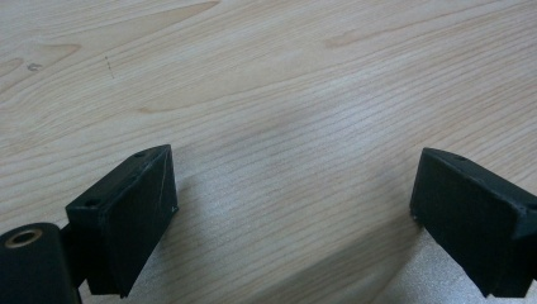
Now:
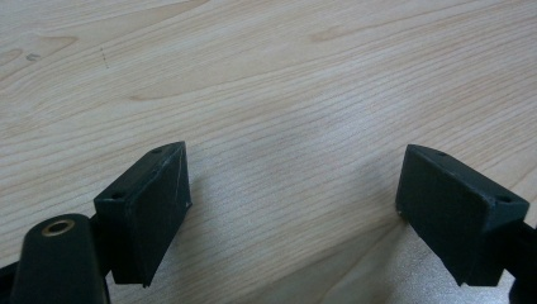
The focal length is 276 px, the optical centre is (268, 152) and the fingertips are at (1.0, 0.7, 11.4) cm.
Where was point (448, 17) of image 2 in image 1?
[468, 19]
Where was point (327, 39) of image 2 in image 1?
[342, 45]
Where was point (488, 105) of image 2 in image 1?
[513, 114]
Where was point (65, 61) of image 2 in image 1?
[68, 71]
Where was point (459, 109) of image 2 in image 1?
[483, 119]
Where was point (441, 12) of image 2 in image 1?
[460, 13]
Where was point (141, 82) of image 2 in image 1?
[149, 93]
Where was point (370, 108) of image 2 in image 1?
[391, 118]
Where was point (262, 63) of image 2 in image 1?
[276, 72]
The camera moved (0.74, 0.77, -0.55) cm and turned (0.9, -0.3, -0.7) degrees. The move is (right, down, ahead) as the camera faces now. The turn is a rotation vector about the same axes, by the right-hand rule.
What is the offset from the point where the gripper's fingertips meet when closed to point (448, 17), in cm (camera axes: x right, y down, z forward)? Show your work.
In image 1: (468, 19)
Lens distortion: small
Corrected for the turn = (468, 19) rotated by (-0.9, 0.3, 0.7) degrees = (470, 26)
Parallax in x = 470 - 448 = 22 px
Pixels from centre = 470 - 268 = 202 px
Depth = (focal length · move right - pixels from centre · move ahead) / parallax = (276 · 0.74 - 202 · (-0.55)) / 22 = (204.24 - (-111.1)) / 22 = 315.34 / 22 = 14.3 cm
Right of the camera ≈ 9.5 cm
Down from the camera ≈ -7.1 cm
From the fingertips = (right, down, depth) - fingertips = (9.5, -7.1, 14.3) - (1.0, 0.7, 11.4) = (8.5, -7.8, 2.9) cm
If I closed now, would that point be between the fingertips? no
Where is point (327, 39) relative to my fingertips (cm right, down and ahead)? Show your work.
In image 1: (342, 45)
Lens distortion: small
Corrected for the turn = (342, 45) rotated by (-0.9, 0.3, 0.7) degrees = (344, 51)
Parallax in x = 344 - 327 = 17 px
Pixels from centre = 344 - 268 = 76 px
Depth = (focal length · move right - pixels from centre · move ahead) / parallax = (276 · 0.74 - 76 · (-0.55)) / 17 = (204.24 - (-41.8)) / 17 = 246.04 / 17 = 14.5 cm
Right of the camera = (x - centre x) · depth / focal length = (327 - 268) · 14.5 / 276 = 3.1 cm
Down from the camera = (y - centre y) · depth / focal length = (39 - 152) · 14.5 / 276 = -5.9 cm
From the fingertips = (right, down, depth) - fingertips = (3.1, -5.9, 14.5) - (1.0, 0.7, 11.4) = (2.1, -6.6, 3.1) cm
If I closed now, would that point be between the fingertips? no
